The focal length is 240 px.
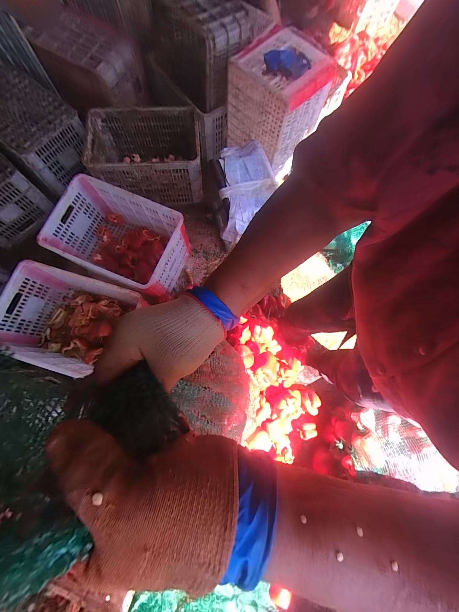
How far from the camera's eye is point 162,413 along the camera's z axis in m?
0.168

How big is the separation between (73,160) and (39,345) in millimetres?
944

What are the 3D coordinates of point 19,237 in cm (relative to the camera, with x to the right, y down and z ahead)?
(-108.8, -35.3, 121.6)

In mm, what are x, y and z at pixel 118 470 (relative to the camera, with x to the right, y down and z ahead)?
(-54, 80, 114)

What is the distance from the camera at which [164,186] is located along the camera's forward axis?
1.173 metres

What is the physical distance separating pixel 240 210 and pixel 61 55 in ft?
3.589

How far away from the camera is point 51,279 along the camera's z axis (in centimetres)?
109.4

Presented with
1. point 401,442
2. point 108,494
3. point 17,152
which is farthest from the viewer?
point 17,152

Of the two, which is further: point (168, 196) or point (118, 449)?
point (168, 196)

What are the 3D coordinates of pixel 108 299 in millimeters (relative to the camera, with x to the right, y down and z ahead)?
(-586, -32, 1142)

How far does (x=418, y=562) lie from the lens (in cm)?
14.2

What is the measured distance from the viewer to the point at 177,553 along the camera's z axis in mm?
104

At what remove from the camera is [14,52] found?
1.130 m

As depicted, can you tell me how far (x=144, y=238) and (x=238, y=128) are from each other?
0.719 m

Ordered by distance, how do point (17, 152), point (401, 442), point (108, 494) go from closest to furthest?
point (108, 494), point (401, 442), point (17, 152)

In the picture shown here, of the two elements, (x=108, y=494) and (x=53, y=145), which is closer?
(x=108, y=494)

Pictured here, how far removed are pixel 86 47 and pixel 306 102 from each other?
1060mm

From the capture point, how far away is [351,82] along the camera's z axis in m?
1.289

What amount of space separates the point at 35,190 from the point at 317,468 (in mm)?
1802

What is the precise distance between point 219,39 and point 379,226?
129.6 cm

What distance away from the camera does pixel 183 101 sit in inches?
45.09

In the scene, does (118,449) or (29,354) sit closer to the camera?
(118,449)

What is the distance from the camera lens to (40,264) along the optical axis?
914mm
